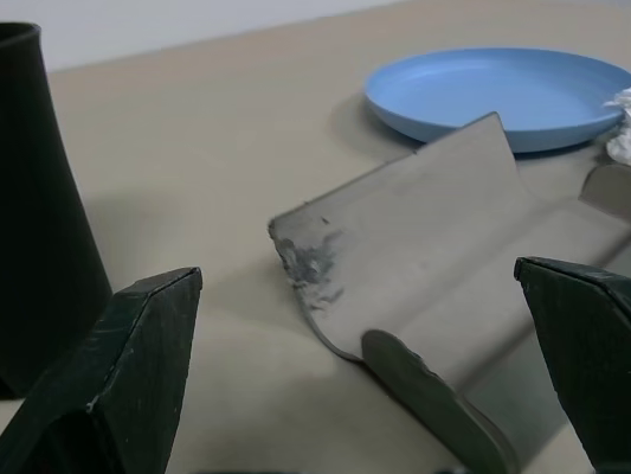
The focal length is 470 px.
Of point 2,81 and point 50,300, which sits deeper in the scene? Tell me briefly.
Comparing point 50,300 and point 2,81, the more distant object is point 50,300.
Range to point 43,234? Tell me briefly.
Measured from the camera, point 43,234 is 14.6 cm away.
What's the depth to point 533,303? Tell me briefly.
In this image, the depth of point 533,303 is roughly 9.6 cm.
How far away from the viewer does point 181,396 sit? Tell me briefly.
From the viewpoint of this photo, point 181,396 is 8.8 cm away.
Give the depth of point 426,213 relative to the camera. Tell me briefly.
The range from the camera to point 426,213 is 21.6 cm.
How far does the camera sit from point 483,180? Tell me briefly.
The distance from the camera to point 483,180 is 23.3 cm.
